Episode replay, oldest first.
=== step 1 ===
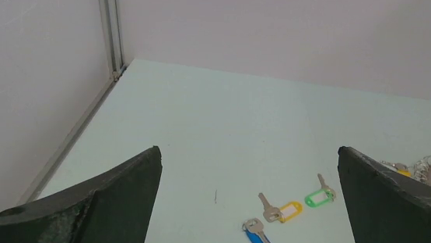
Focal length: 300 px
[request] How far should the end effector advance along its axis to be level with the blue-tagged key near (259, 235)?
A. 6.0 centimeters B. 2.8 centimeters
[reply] A.
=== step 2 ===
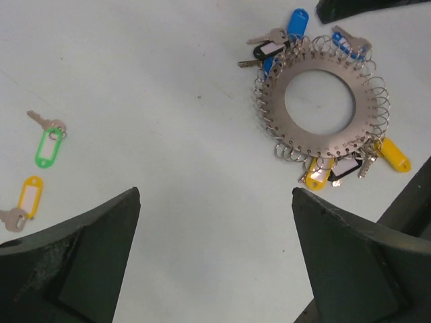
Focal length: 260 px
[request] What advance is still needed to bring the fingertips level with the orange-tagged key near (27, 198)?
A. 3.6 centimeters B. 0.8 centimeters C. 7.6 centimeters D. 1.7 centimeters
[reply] C.
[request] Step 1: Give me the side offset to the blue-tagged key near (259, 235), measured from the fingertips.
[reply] right by 1.4 centimeters
